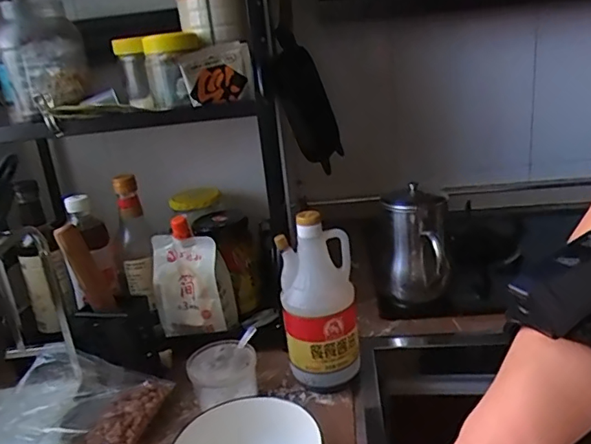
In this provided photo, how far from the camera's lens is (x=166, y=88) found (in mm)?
682

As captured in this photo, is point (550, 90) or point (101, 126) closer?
point (101, 126)

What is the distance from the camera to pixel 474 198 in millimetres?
1198

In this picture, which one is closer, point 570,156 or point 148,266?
point 148,266

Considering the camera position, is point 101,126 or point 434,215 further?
point 434,215

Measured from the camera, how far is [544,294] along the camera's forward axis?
26.6 centimetres

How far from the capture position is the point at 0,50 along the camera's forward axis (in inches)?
27.08

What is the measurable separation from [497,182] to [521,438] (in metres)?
1.021

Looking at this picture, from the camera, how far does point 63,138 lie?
0.683 m

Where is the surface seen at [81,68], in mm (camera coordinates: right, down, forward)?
(-323, -230, 773)

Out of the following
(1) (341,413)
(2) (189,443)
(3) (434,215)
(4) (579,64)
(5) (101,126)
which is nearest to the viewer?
(2) (189,443)

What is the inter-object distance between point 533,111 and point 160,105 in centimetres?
84.7

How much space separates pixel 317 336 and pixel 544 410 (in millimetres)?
349

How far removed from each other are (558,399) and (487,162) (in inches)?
39.33

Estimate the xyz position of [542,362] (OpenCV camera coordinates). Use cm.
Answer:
(13.6, 7.7, 28.2)

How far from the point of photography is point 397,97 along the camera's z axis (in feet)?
3.950

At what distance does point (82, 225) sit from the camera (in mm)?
692

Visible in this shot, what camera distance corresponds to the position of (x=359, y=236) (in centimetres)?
119.4

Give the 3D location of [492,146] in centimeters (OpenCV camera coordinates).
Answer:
(45.2, -17.3, 118.0)

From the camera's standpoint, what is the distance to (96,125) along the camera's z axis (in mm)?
672

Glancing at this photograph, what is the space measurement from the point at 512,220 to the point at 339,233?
57.8 cm

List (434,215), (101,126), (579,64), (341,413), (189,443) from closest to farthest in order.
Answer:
(189,443)
(341,413)
(101,126)
(434,215)
(579,64)

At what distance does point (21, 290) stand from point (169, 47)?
1.463ft
